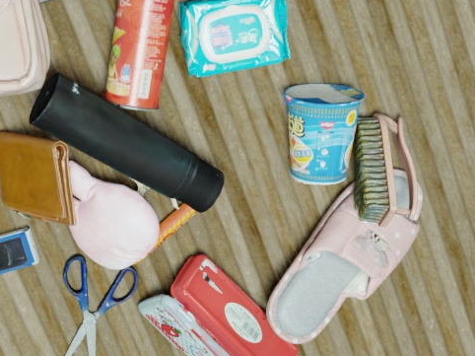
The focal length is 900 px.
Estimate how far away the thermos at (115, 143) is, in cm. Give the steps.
Edges: (38, 95), (217, 197)
Real size across the line of sight: about 24.9 cm
Size in pixels = sqrt((217 - 38)^2 + (197 - 95)^2) = 206 px
Depth = focal length * real size / size in pixels = 900 * 24.9 / 206 = 108.8 cm
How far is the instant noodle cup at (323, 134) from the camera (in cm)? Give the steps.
Edges: (323, 83), (323, 185)
Real size across the line of sight: about 12.8 cm
Size in pixels = 185 - 83 = 102 px
Depth = focal length * real size / size in pixels = 900 * 12.8 / 102 = 112.9 cm
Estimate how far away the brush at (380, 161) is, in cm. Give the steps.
Edges: (378, 112), (380, 224)
Real size across the line of sight: about 14.1 cm
Size in pixels = sqrt((380 - 378)^2 + (224 - 112)^2) = 112 px
Depth = focal length * real size / size in pixels = 900 * 14.1 / 112 = 113.3 cm
